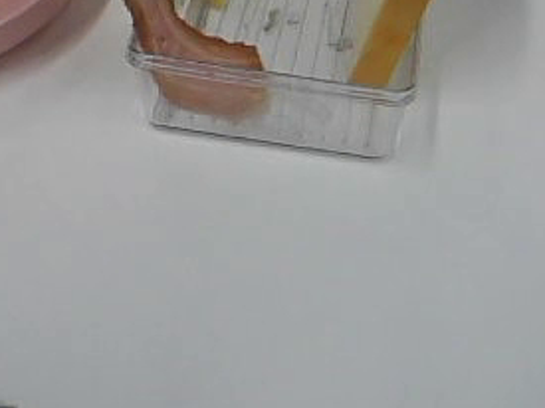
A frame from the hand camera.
<question>Is point (474, 0) nearer the camera than point (312, 319), or is it the reverse?
1: point (312, 319) 2: point (474, 0)</question>
<answer>1</answer>
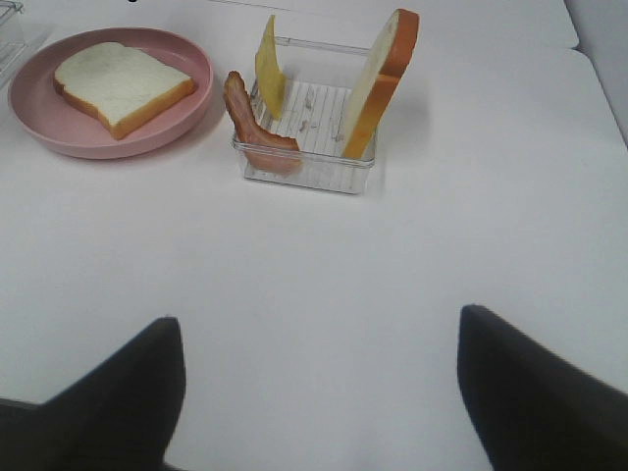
<question>Is point (412, 337) nearer the camera than point (445, 144), or is it the reverse?
1: point (412, 337) 2: point (445, 144)</question>
<answer>1</answer>
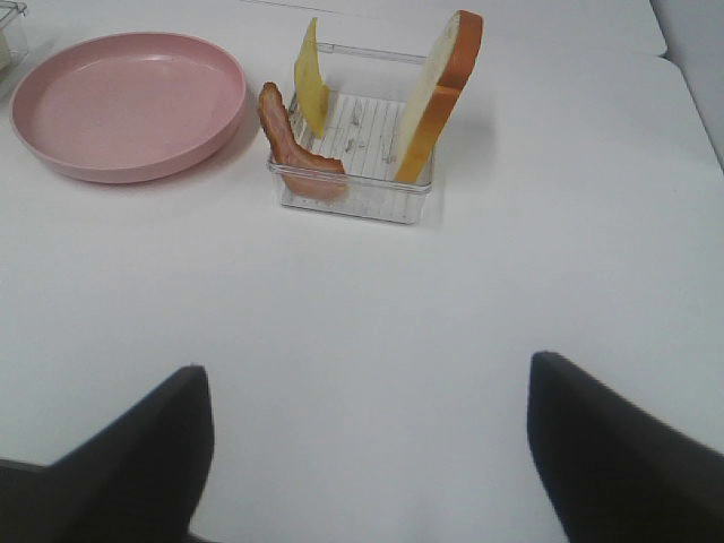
<question>Is point (102, 453) nearer the camera than point (684, 395), or is it the reverse?
1: point (684, 395) 2: point (102, 453)</question>
<answer>2</answer>
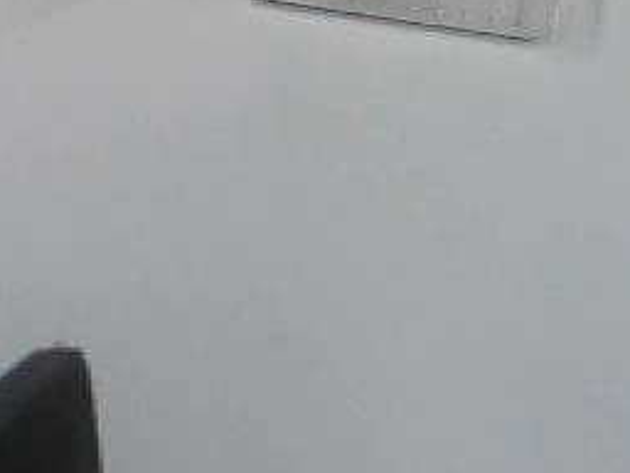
<question>Is point (535, 126) nearer the camera than point (119, 461), or is it the reverse?
1: point (119, 461) 2: point (535, 126)</question>
<answer>1</answer>
